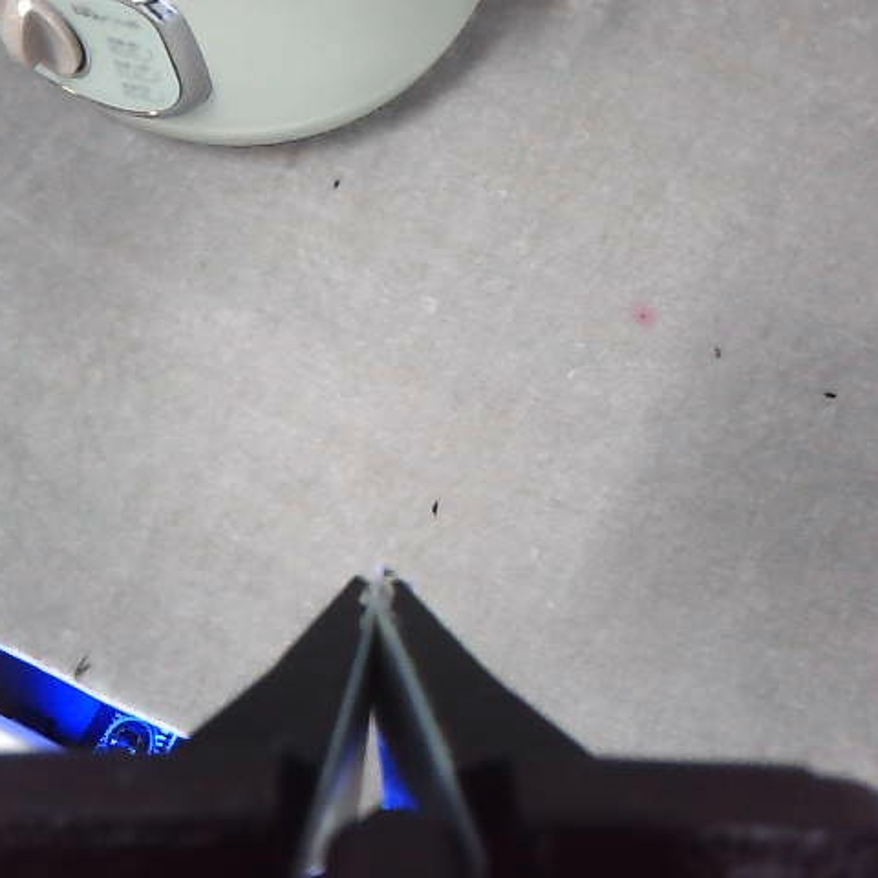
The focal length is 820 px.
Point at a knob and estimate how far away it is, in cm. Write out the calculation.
Pixel: (37, 35)
Edge pixels: (2, 38), (77, 38)
Span in the image = 77 − 2 = 75 px
Real span ≈ 2.8 cm
Distance = focal length × real span ÷ span in the image = 820 × 2.8 ÷ 75 = 30.6 cm
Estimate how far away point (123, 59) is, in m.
0.32
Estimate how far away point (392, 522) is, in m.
0.36
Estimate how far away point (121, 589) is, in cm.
35.6
